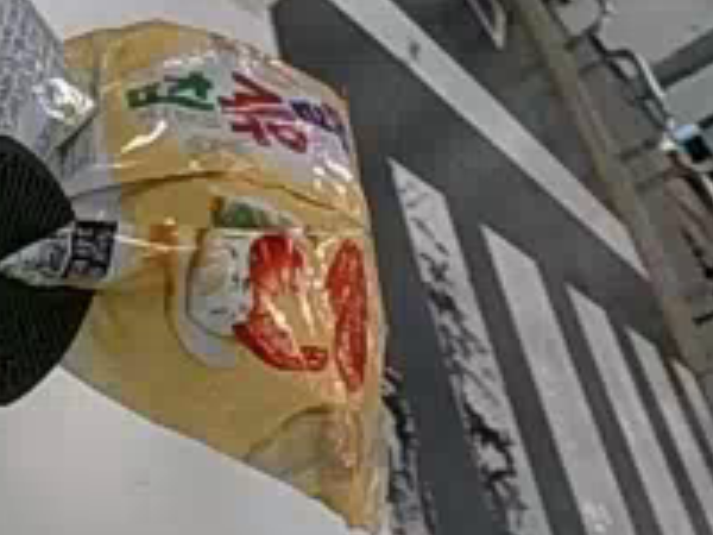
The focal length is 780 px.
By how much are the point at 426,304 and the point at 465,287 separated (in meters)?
0.429

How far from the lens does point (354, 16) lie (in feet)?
11.548

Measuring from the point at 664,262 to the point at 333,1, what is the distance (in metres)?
4.403

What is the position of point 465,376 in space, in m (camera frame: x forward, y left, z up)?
(2.657, -0.365, -0.370)

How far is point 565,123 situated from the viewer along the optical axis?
22.207 feet

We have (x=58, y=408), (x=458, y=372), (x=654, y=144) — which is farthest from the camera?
(x=654, y=144)

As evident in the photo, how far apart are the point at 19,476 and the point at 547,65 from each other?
759.3 cm

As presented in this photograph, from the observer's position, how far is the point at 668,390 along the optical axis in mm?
5045

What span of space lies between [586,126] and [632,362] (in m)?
3.149

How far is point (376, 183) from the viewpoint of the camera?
2.802m

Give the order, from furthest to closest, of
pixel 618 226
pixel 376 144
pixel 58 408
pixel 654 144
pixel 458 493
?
1. pixel 654 144
2. pixel 618 226
3. pixel 376 144
4. pixel 458 493
5. pixel 58 408

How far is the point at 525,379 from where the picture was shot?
121.82 inches

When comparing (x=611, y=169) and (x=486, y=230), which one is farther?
(x=611, y=169)

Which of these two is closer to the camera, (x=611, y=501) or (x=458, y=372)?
(x=458, y=372)

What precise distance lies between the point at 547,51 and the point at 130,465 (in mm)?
7833

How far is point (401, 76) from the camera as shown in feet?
11.916

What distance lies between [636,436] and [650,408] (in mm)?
547

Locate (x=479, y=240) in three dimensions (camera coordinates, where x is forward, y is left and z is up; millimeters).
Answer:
(3442, -535, 118)

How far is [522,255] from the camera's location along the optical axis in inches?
151.58

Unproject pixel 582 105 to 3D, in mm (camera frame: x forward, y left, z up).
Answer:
(7256, -2082, 1502)

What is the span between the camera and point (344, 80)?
9.942 feet

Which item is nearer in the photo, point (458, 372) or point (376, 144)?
point (458, 372)

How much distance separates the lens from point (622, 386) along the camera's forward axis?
420.6 cm
